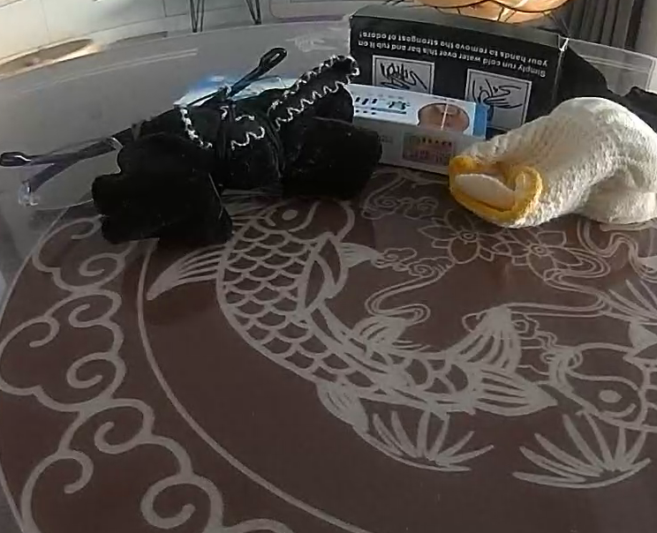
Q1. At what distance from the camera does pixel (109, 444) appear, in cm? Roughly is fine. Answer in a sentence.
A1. It's 13 centimetres away.

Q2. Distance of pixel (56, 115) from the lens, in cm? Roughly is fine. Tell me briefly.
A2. 34 centimetres from the camera.

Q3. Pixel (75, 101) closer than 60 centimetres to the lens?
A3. yes

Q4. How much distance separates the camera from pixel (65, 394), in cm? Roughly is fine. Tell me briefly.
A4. Somewhere near 15 centimetres.

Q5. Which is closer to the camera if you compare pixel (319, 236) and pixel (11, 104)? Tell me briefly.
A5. Pixel (319, 236), I think.

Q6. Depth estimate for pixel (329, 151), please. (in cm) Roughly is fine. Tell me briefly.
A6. Close to 21 centimetres.

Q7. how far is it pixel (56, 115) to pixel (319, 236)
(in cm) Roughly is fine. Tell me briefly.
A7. 25 centimetres

